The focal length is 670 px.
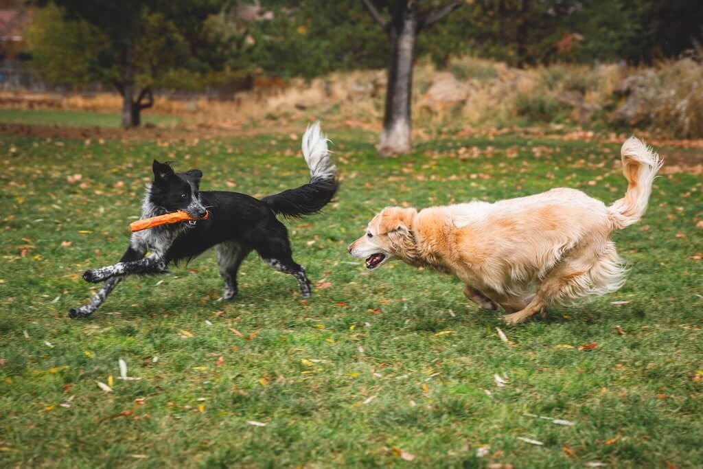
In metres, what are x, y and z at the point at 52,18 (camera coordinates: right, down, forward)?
(-16.67, -12.06, 37.25)

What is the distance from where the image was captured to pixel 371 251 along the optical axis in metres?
5.91

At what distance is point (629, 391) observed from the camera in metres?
4.28

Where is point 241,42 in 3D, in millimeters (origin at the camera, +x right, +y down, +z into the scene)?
(-4986, -8721, 30422)

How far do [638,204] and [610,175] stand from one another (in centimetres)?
886

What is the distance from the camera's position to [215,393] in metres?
4.27

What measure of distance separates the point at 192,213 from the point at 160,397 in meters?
1.98

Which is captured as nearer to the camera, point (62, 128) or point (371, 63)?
point (62, 128)

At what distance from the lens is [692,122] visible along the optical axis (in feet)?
61.9

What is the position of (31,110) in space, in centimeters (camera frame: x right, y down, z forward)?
(-1699, -659, 3544)

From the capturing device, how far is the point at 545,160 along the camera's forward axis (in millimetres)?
16141

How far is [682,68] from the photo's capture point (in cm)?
1994

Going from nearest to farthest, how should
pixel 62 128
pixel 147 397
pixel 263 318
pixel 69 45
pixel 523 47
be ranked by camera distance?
pixel 147 397 < pixel 263 318 < pixel 62 128 < pixel 69 45 < pixel 523 47

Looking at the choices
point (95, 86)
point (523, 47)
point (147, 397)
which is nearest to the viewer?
point (147, 397)

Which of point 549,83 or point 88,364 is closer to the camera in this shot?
point 88,364

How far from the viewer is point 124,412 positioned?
4.00 meters

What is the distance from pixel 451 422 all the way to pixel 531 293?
2.11m

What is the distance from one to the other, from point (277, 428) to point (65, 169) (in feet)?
39.1

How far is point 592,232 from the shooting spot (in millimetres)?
5297

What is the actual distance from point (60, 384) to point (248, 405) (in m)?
1.31

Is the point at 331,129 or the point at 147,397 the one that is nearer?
the point at 147,397

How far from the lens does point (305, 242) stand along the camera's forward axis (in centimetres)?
890

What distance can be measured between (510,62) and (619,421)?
116 feet
